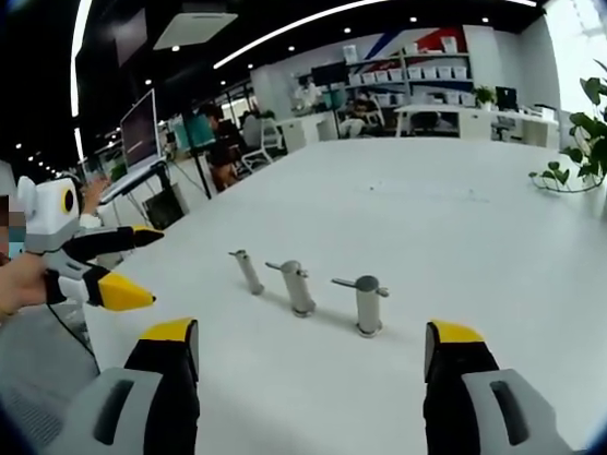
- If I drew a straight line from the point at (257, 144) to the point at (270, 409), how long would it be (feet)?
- 8.2 ft
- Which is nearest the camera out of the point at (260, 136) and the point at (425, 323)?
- The point at (425, 323)
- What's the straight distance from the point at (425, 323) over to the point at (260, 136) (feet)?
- 8.2 ft
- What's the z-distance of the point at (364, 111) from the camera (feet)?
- 13.4 ft
